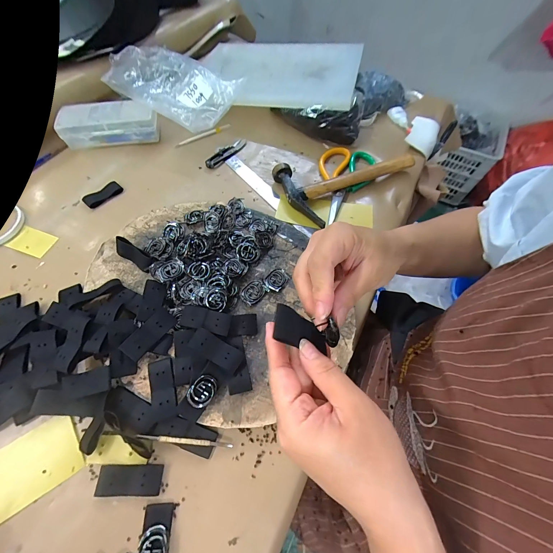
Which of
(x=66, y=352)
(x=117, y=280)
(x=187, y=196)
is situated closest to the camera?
(x=66, y=352)

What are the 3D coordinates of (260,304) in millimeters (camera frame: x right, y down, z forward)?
(-21, 37, 349)

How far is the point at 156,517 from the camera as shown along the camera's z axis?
10.01 inches

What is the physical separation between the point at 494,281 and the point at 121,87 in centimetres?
67.2

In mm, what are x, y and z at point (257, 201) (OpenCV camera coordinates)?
(-32, -129, 464)

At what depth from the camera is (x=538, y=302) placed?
0.194 m

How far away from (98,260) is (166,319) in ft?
0.486

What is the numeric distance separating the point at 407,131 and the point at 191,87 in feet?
1.465

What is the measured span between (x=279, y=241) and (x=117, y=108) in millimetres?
421

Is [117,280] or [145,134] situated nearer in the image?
[117,280]

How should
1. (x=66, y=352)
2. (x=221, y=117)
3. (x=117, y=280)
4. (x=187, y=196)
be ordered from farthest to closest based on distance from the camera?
(x=221, y=117)
(x=187, y=196)
(x=117, y=280)
(x=66, y=352)

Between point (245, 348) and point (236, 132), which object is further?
point (236, 132)

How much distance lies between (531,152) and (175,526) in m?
1.729

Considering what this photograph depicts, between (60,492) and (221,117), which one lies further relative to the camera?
(221,117)

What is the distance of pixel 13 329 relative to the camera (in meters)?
0.322

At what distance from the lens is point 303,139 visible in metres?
0.564

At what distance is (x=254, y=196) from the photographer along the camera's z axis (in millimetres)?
467

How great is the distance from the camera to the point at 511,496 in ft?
0.555

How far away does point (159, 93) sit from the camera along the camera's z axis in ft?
1.700

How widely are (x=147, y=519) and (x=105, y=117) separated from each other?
60.5cm

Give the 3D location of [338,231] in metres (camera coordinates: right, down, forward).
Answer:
(0.048, -0.035, 0.210)

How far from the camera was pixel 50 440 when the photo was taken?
11.18 inches

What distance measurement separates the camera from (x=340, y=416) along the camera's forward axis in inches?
6.54
